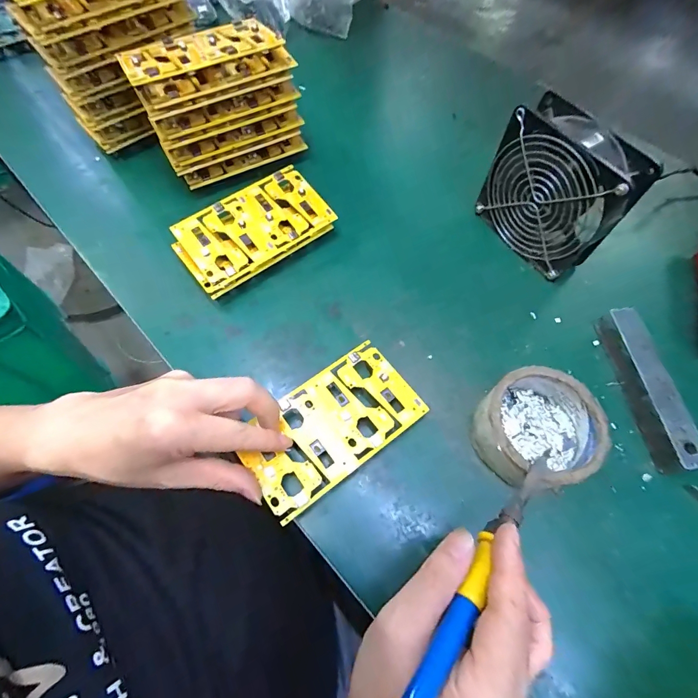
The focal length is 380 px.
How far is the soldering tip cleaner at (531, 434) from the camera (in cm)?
29.7
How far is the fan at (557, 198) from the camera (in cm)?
35.4
